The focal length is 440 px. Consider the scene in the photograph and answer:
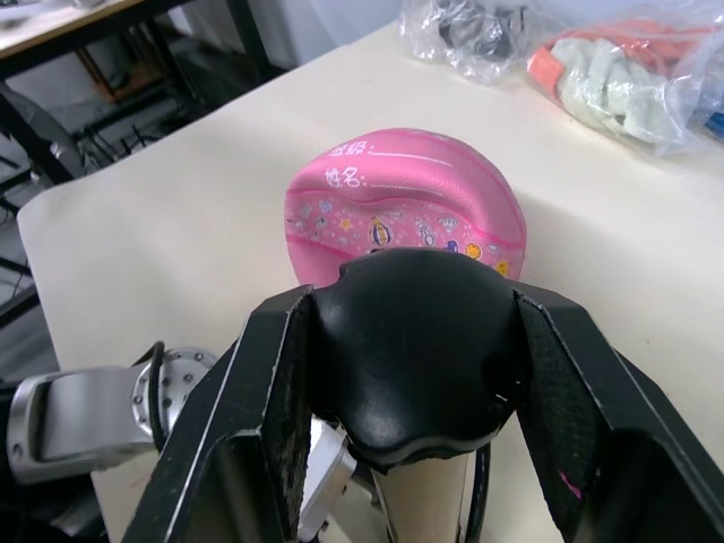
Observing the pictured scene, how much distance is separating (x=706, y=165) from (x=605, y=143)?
94 millimetres

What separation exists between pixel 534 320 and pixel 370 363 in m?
0.030

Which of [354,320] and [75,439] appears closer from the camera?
[354,320]

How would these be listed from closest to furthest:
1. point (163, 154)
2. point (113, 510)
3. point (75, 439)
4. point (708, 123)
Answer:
point (75, 439)
point (113, 510)
point (708, 123)
point (163, 154)

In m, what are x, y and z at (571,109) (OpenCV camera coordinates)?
(0.238, -0.179, 0.496)

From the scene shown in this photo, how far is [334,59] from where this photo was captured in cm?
75.4

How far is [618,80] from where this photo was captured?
45.2 centimetres

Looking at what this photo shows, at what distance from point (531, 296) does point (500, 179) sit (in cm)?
21.2

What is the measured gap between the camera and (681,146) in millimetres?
432

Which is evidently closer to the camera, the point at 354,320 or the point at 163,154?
the point at 354,320

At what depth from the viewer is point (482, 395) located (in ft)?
0.243

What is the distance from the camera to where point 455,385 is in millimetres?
73

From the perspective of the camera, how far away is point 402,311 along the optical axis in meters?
0.080

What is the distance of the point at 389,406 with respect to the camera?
73 millimetres

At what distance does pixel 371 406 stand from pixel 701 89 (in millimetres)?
509

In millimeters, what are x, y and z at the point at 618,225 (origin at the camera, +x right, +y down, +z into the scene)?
(234, -38, 400)

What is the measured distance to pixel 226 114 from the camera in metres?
0.710
